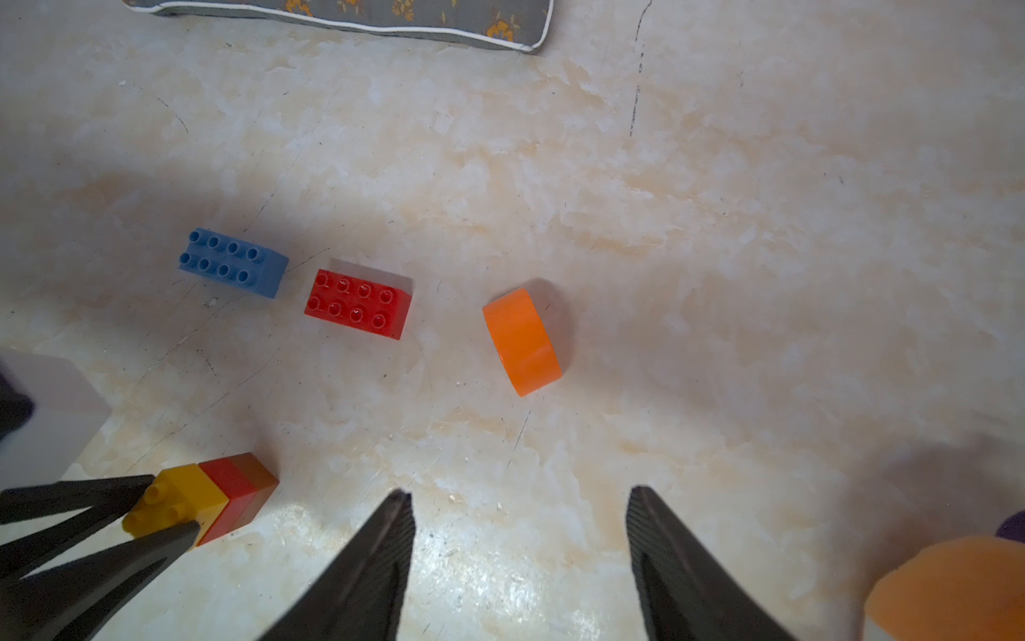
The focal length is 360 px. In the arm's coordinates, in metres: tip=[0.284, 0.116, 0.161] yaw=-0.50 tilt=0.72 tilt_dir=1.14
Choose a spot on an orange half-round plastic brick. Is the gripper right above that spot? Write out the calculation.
Orange half-round plastic brick: at (521, 341)
Going straight down, the gripper lands at: (530, 457)
Error right in the picture ≈ -0.005 m
Error up in the picture ≈ 0.067 m
Picture right, in the arm's axes = (cos(yaw), sin(yaw)) = (cos(-0.50), sin(-0.50)) = (0.878, -0.479)
Picture up, in the arm's axes = (-sin(yaw), cos(yaw)) = (0.479, 0.878)
Move = error right × picture right + error up × picture up = -0.005 × (0.878, -0.479) + 0.067 × (0.479, 0.878) = (0.028, 0.061) m
Goal = tip + move = (0.284, 0.116) + (0.028, 0.061) = (0.312, 0.177) m
Length of the move = √(0.028² + 0.061²) = 0.067 m
Lined up (within 0.02 m)? 0.067 ≥ 0.02, so no
